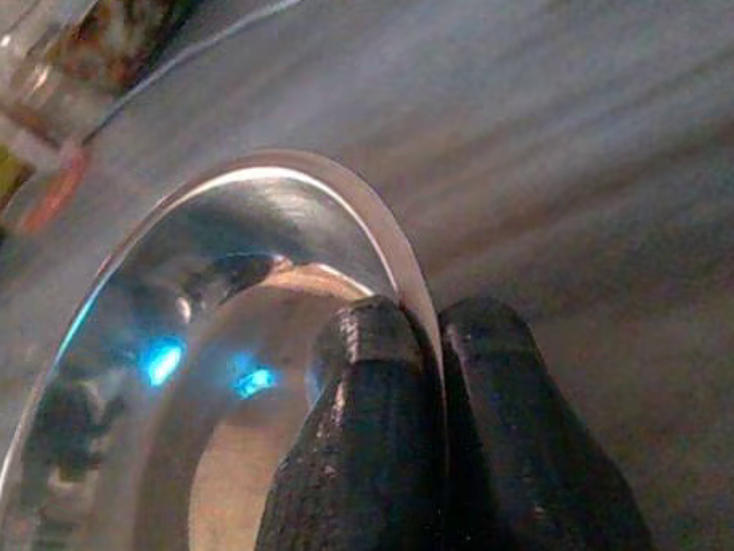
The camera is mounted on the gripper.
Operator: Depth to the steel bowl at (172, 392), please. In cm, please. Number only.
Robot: 19.2
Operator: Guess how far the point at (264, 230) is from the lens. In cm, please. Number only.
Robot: 16.5
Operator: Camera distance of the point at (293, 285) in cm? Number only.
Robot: 17.2
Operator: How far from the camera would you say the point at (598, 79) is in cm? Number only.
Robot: 13.4
